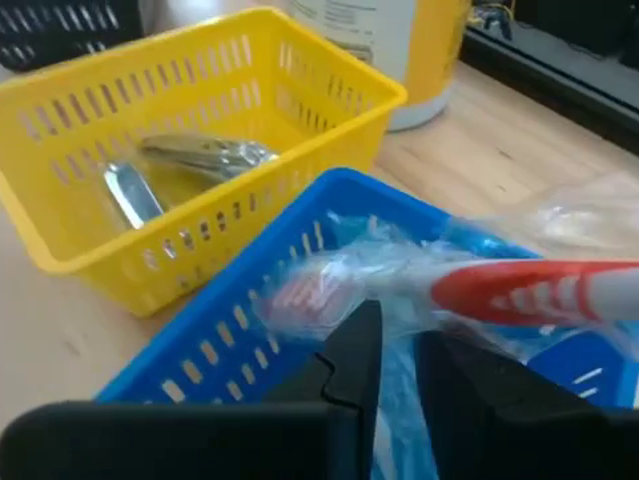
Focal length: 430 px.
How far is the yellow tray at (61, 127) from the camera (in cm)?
18.2
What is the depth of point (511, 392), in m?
0.06
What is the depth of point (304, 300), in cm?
12.0
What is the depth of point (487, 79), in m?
0.31
